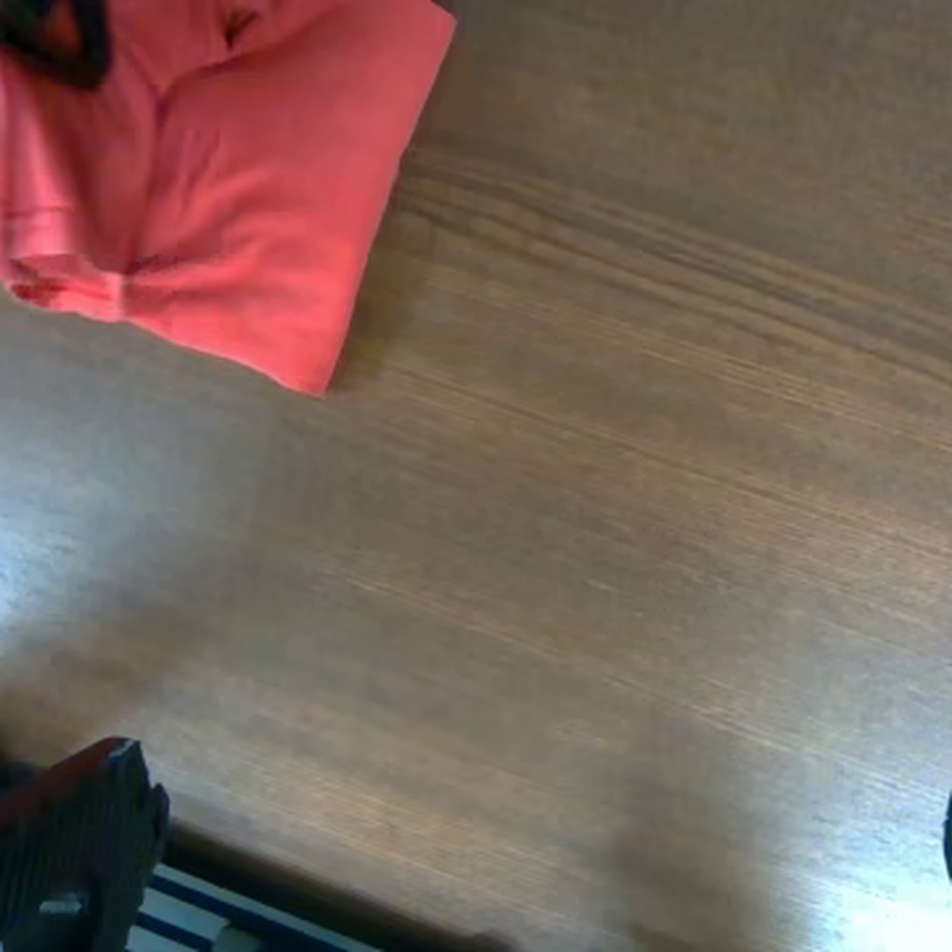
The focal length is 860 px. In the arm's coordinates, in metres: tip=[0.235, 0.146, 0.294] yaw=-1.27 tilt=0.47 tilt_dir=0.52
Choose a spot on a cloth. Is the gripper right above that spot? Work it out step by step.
Cloth: at (167, 199)
Going straight down, the gripper lands at: (625, 567)
Error right in the image ~ -0.201 m
Error up in the image ~ 0.164 m
Image right, in the arm's axes = (cos(yaw), sin(yaw)) = (cos(-1.27), sin(-1.27)) = (0.296, -0.955)
Image up, in the arm's axes = (-sin(yaw), cos(yaw)) = (0.955, 0.296)
Move = error right * image right + error up * image up = -0.201 * (0.296, -0.955) + 0.164 * (0.955, 0.296) = (0.097, 0.240) m
New position = tip + move = (0.235, 0.146) + (0.097, 0.240) = (0.332, 0.386) m
Distance to move = sqrt(0.097**2 + 0.240**2) = 0.259 m
Lined up (within 0.02 m)? 0.259 >= 0.02, so no
